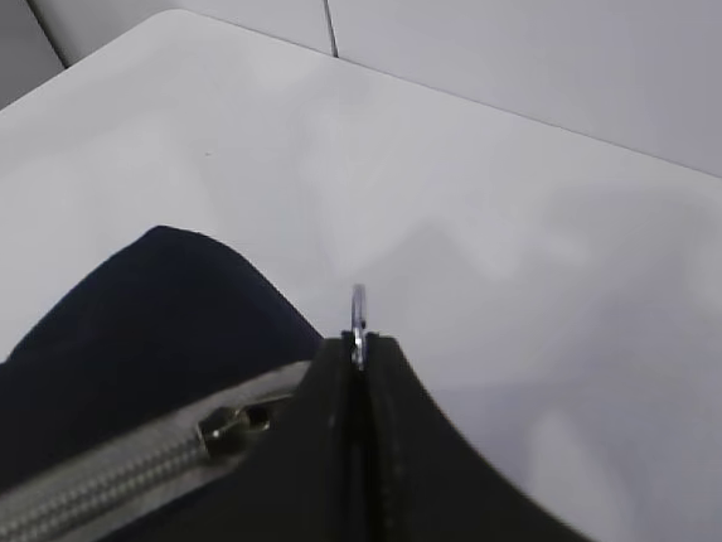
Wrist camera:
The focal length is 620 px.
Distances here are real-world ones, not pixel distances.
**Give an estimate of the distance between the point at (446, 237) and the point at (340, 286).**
8.2cm

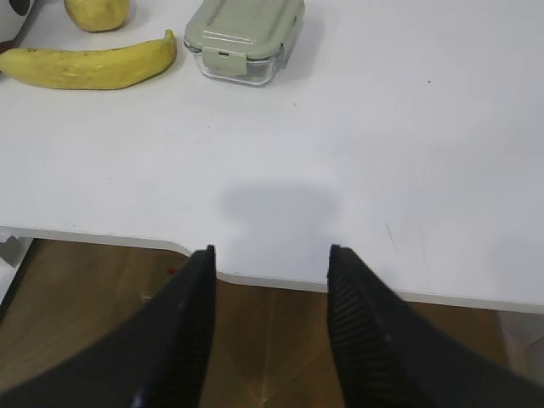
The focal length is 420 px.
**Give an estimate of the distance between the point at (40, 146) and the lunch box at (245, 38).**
22.4cm

